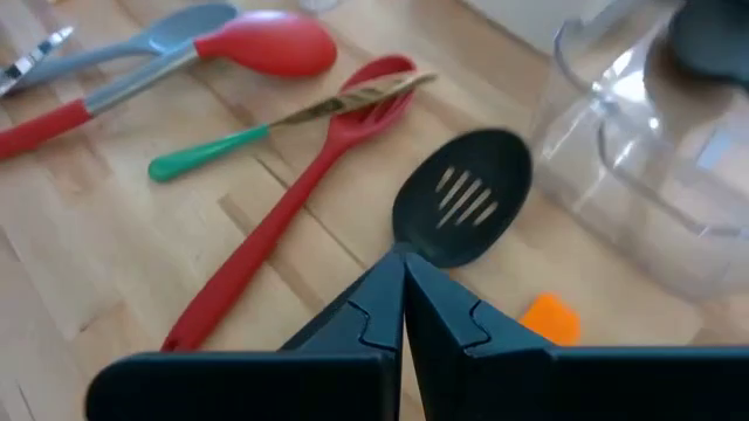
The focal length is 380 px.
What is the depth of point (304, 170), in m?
0.274
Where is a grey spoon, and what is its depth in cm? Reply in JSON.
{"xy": [199, 19], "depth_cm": 33.4}
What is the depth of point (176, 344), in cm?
23.4
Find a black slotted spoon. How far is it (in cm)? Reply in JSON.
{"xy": [464, 192], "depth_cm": 26.0}
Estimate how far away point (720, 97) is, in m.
0.283
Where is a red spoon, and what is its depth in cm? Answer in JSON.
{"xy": [274, 41], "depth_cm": 29.7}
